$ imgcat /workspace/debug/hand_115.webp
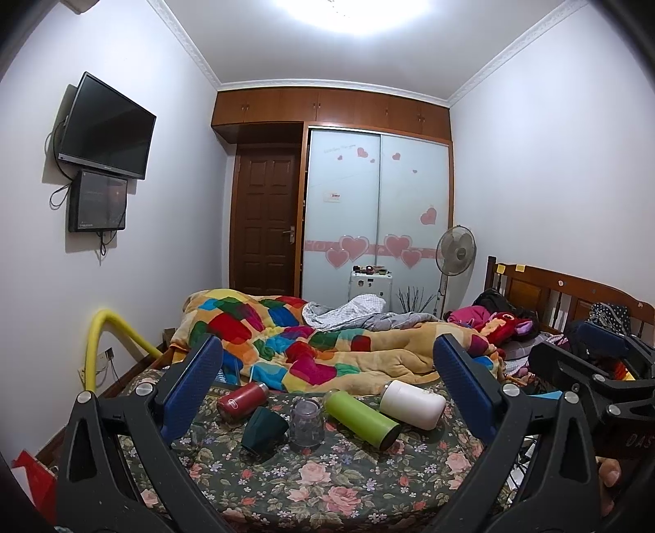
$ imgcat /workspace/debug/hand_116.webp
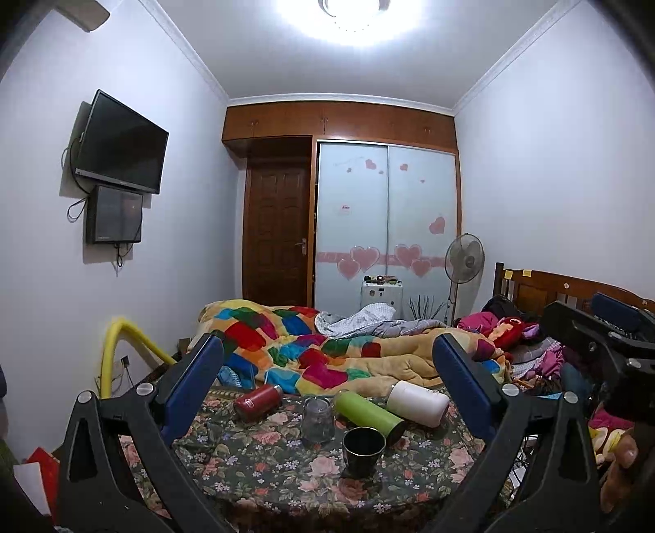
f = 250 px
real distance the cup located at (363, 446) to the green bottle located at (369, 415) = 88 mm.
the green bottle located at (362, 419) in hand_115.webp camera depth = 409 mm.
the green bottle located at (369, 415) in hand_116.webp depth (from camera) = 440 mm.
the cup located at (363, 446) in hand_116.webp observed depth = 355 mm.
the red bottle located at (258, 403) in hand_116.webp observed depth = 482 mm.
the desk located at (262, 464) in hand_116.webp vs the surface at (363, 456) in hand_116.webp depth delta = 46 mm.
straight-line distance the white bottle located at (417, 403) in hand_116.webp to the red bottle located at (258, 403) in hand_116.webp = 345 mm.
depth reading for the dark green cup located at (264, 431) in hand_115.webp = 364 mm.
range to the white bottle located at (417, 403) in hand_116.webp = 448 mm.
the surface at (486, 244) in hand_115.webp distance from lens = 1721 mm.
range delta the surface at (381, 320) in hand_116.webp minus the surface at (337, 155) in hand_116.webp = -1125 mm.
